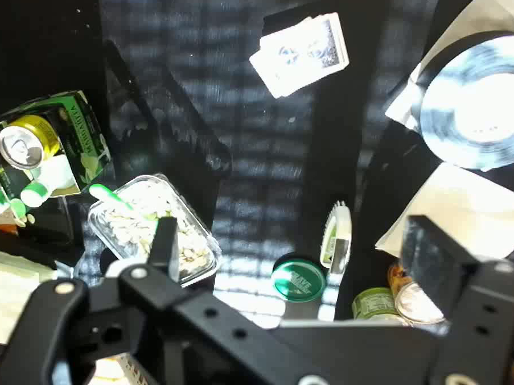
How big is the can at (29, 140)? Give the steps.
Real size ~ 6.6 cm
Edges: (5, 158), (51, 125)
Size in pixels = sqrt((51 - 5)**2 + (158 - 125)**2) = 57 px
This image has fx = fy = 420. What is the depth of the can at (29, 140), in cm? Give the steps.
Distance = focal length * real size / size in pixels = 420 * 6.6 / 57 = 48.6 cm
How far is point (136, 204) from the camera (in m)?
0.625
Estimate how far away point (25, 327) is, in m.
0.094
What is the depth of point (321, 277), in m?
0.675
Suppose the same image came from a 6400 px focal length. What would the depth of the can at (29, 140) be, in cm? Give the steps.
Distance = focal length * real size / size in pixels = 6400 * 6.6 / 57 = 741.1 cm
